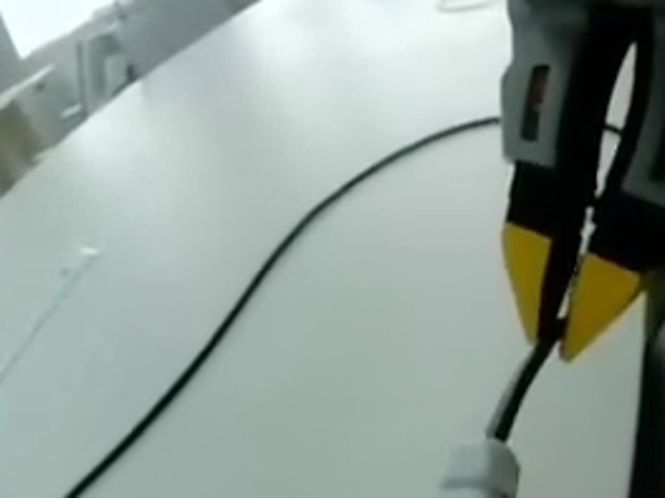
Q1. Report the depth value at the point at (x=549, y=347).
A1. The camera is 17.9 centimeters from the point at (x=549, y=347).

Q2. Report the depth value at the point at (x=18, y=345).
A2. The camera is 51.4 centimeters from the point at (x=18, y=345).

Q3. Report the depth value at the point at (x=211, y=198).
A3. The camera is 59.1 centimeters from the point at (x=211, y=198).

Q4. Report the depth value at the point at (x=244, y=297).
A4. The camera is 42.4 centimeters from the point at (x=244, y=297).

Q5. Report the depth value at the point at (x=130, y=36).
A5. The camera is 139.1 centimeters from the point at (x=130, y=36).

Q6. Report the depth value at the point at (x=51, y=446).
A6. The camera is 37.7 centimeters from the point at (x=51, y=446).

